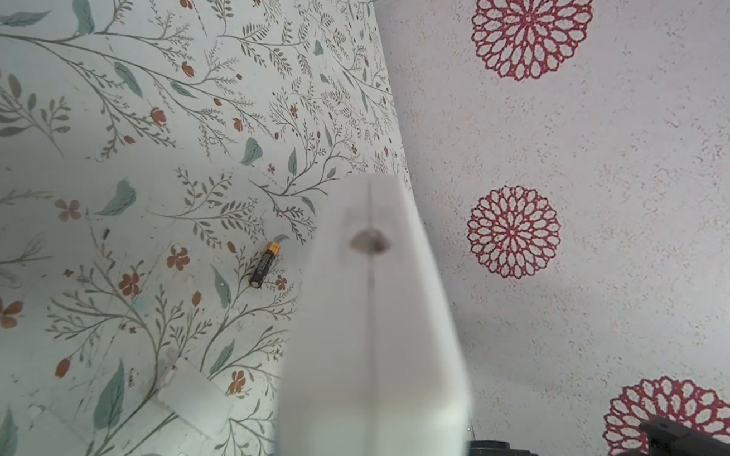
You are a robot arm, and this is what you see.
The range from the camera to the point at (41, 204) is 0.193 m.
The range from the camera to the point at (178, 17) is 0.295 m.
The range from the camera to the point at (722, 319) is 0.596 m.
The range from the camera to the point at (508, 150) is 0.716 m.
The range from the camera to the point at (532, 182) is 0.701 m.
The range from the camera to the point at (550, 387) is 0.718 m.
